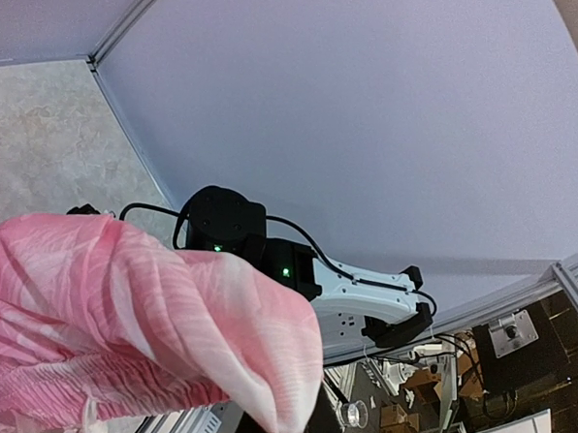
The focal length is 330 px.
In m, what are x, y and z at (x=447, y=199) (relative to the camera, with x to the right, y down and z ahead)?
(0.317, -0.034, 0.607)

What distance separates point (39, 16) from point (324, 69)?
577 millimetres

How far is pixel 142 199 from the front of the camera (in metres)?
0.664

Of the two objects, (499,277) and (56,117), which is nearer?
(56,117)

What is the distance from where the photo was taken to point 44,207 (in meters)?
0.455

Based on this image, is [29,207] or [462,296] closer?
[29,207]

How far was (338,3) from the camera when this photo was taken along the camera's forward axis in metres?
0.524

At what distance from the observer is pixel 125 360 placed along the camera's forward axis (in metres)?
0.110

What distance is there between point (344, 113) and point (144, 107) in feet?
1.578

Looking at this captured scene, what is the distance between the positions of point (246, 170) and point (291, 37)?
0.298m

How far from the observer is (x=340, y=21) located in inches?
21.14

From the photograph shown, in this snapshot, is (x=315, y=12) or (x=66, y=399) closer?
(x=66, y=399)

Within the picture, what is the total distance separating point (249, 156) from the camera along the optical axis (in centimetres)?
69.3

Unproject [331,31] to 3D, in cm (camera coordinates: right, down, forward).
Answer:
(8.0, -34.7, 54.9)

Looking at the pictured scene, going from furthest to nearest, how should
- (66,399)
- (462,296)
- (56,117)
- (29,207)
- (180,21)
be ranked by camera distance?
(462,296) > (180,21) > (56,117) > (29,207) > (66,399)

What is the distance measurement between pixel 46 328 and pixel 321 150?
595 mm

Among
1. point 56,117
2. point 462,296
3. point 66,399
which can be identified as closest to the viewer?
point 66,399

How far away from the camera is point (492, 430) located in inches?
97.47

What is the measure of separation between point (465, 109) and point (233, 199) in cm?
48.3

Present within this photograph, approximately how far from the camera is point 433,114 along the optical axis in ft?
1.826

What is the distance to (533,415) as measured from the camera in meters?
2.305

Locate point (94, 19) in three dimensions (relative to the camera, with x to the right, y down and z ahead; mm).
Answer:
(-438, -439, 560)

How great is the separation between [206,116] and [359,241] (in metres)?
0.431
